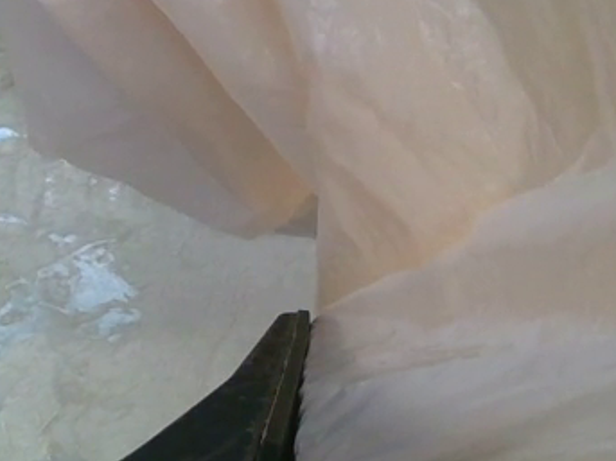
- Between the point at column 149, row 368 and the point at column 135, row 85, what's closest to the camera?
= point at column 135, row 85
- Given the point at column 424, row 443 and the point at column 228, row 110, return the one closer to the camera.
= point at column 424, row 443
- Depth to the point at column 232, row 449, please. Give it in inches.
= 3.3
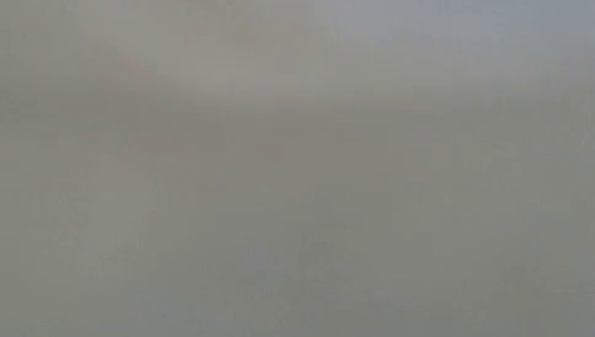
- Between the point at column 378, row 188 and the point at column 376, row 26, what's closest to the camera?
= point at column 378, row 188
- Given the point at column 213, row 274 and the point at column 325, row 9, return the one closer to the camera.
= point at column 213, row 274
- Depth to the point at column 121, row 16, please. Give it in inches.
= 9.2
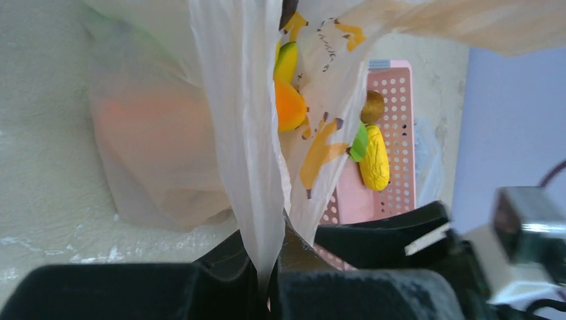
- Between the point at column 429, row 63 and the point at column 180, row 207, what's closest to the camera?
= point at column 180, row 207
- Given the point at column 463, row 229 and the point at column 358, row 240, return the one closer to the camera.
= point at column 358, row 240
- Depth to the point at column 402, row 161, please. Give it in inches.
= 19.8
